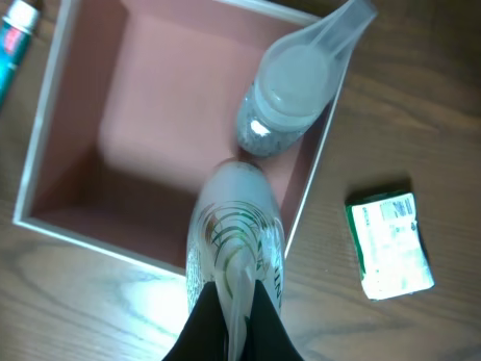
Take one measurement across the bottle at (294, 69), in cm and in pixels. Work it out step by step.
Actual size ≈ 3.5 cm
Endpoints: (265, 54), (337, 91)
Apparent size = √((337 − 265)² + (91 − 54)²) = 81 px
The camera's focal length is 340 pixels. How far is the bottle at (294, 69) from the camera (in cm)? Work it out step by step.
Distance from the camera = focal length × actual size / apparent size = 340 × 3.5 / 81 = 14.7 cm
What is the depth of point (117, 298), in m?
0.336
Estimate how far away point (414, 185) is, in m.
0.306
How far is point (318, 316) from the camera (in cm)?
32.4
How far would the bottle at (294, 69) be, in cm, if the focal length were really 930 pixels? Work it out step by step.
Distance from the camera = focal length × actual size / apparent size = 930 × 3.5 / 81 = 40.2 cm
